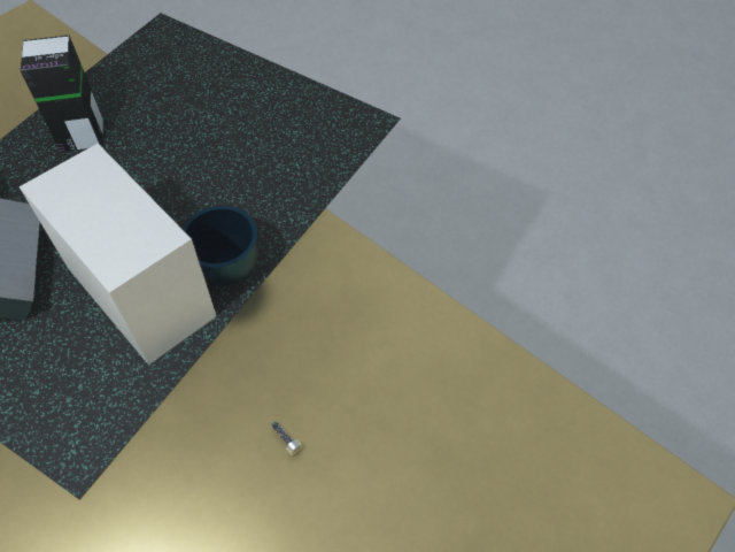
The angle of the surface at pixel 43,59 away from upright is 90°.
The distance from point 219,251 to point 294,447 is 20.5 cm.
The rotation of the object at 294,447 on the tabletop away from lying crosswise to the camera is 48°.
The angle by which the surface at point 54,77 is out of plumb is 0°.
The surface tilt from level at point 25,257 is 31°.
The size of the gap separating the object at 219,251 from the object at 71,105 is 17.3 cm.
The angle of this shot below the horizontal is 56°.
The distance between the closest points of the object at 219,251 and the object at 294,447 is 13.0 cm.
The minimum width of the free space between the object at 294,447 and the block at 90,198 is 11.2 cm.
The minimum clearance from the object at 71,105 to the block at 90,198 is 11.6 cm.
